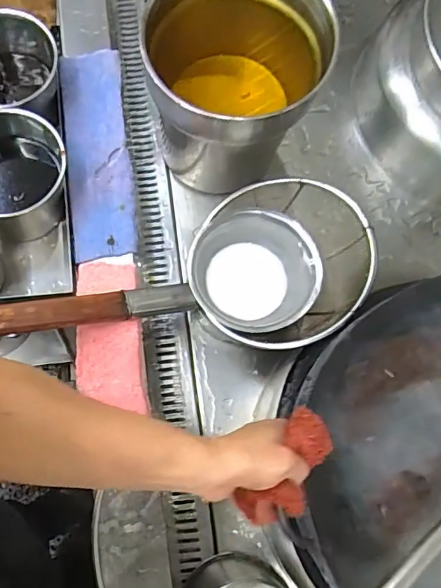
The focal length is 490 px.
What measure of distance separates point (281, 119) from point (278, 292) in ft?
0.72

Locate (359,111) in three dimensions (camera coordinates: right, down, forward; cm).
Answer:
(22.3, -29.8, 92.2)

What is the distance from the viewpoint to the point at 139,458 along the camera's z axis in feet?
1.29

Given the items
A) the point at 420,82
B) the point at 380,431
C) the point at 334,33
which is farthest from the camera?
the point at 420,82

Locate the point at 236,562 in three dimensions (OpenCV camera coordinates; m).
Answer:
(0.020, 0.359, 0.630)

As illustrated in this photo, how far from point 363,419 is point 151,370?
0.973 feet

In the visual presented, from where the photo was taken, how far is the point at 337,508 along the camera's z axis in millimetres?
537

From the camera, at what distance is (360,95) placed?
0.91 metres

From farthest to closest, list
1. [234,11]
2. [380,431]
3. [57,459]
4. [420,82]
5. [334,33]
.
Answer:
1. [420,82]
2. [234,11]
3. [334,33]
4. [380,431]
5. [57,459]

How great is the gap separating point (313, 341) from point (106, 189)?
1.177ft

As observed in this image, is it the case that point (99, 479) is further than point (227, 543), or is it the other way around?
point (227, 543)

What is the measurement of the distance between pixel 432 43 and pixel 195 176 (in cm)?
40.9

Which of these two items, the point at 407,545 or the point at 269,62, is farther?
the point at 269,62

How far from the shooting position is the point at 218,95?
0.77 metres

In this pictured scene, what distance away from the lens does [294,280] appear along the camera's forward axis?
28.03 inches

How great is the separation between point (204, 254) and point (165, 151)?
0.24 meters

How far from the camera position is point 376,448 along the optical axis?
1.833 ft

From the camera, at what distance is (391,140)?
0.90m

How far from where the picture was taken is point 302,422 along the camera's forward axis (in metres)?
0.50

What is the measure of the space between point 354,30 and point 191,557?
0.95 meters

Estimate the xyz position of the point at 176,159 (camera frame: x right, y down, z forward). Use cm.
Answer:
(-7.9, -21.2, 82.9)

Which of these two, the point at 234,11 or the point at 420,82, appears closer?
the point at 234,11

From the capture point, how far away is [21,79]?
77.7cm
